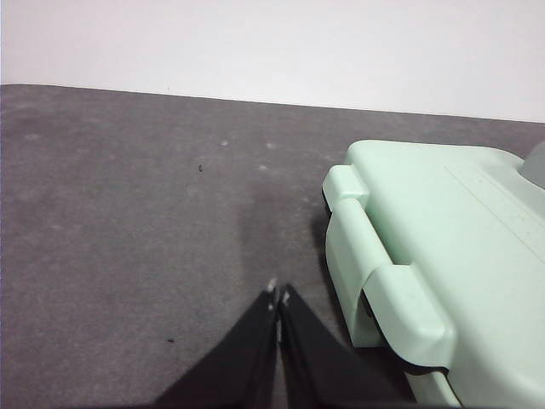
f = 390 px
- Estimate depth: the grey table at pixel (129, 222). [millimetres] Answer in JSON.
- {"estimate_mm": 350}
- Measure how much further back pixel (166, 206) is relative to pixel (211, 331). [millimetres] Answer in JSON.
- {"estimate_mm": 120}
- For this image, determine the depth of pixel (286, 222). [millimetres] Answer in JSON.
- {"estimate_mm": 380}
- What's the z-distance of pixel (355, 273) from the camera (millimetres)? Answer in JSON.
- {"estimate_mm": 235}
- farther from camera: pixel (283, 390) or pixel (266, 328)? Answer in JSON.
- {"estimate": "pixel (283, 390)"}
- Estimate the camera's range to pixel (348, 175). [millimetres] Answer in JSON.
- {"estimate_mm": 304}
